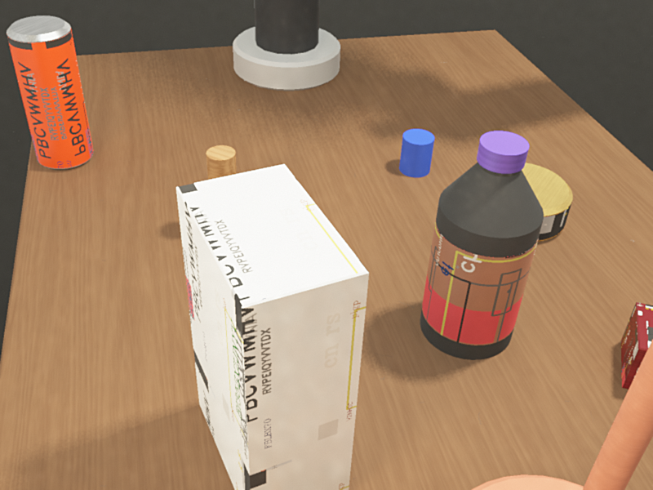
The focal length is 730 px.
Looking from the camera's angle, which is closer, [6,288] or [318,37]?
[318,37]

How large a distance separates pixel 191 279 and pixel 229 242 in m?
0.07

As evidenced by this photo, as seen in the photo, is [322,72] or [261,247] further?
[322,72]

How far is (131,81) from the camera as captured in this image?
2.799 ft

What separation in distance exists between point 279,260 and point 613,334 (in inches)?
12.83

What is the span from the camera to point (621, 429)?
29.0 centimetres

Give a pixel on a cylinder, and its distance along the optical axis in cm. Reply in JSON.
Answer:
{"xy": [416, 153], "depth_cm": 69.1}

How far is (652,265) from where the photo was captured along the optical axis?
612 mm

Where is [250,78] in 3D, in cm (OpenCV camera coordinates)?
(-8.9, -19.4, 84.9)

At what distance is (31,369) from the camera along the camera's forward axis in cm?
49.6

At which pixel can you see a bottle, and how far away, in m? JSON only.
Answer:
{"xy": [481, 252], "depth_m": 0.460}

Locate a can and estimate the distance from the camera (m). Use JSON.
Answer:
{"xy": [51, 91], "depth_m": 0.642}

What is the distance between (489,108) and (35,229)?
1.655ft

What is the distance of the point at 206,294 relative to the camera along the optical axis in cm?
36.7

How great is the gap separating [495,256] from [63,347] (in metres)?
0.31

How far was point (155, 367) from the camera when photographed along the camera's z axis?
0.50 metres

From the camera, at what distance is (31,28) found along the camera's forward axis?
62.4 cm

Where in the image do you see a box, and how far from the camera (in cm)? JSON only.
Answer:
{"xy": [273, 329], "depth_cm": 31.9}

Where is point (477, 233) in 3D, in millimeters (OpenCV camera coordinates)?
(94, -7, 453)

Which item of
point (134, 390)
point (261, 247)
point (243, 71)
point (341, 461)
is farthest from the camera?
point (243, 71)

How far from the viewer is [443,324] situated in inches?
20.05
